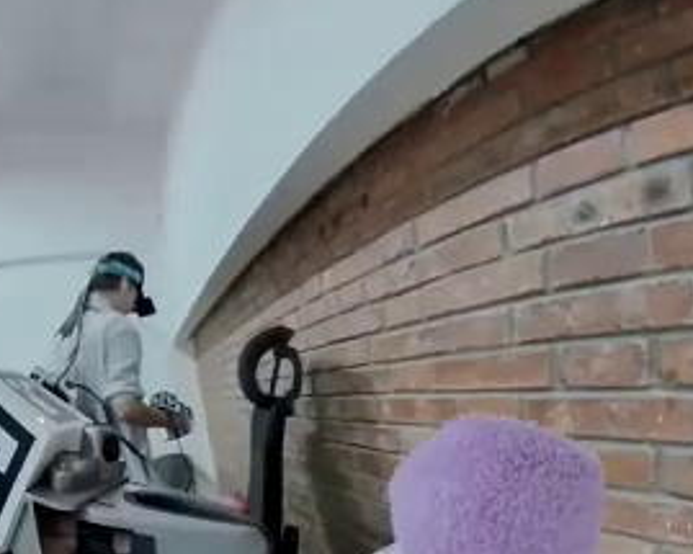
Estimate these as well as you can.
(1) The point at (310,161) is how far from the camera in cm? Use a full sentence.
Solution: Seen from the camera, the point at (310,161) lies at a depth of 78.1 cm.
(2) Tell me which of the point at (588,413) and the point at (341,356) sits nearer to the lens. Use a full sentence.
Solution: The point at (588,413) and the point at (341,356) differ in depth, and the closer of them is the point at (588,413).
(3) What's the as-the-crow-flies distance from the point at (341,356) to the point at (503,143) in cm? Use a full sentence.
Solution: Going straight from the point at (341,356) to the point at (503,143) covers 57.0 cm.
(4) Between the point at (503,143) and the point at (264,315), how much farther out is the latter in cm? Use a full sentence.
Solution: Relative to the camera, the point at (264,315) is deeper than the point at (503,143) by 88.5 cm.
